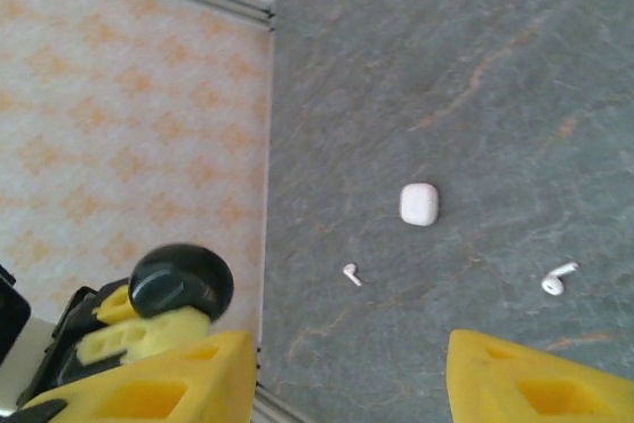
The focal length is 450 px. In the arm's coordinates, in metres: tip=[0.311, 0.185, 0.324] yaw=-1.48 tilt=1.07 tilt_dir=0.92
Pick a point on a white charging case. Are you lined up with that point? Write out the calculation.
White charging case: pixel (420, 204)
Going straight down, the gripper lands: right of the image
Offset right in the image ≈ -0.254 m
Offset up in the image ≈ 0.082 m
Image right, in the arm's axes = (cos(yaw), sin(yaw)) = (cos(-1.48), sin(-1.48)) = (0.091, -0.996)
Image up, in the arm's axes = (-sin(yaw), cos(yaw)) = (0.996, 0.091)
Move = offset right * image right + offset up * image up = -0.254 * (0.091, -0.996) + 0.082 * (0.996, 0.091) = (0.059, 0.260) m
Goal = tip + move = (0.311, 0.185) + (0.059, 0.260) = (0.370, 0.445) m
Length of the move = sqrt(0.059^2 + 0.260^2) = 0.267 m
Lined up (within 0.02 m)? 0.267 >= 0.02, so no
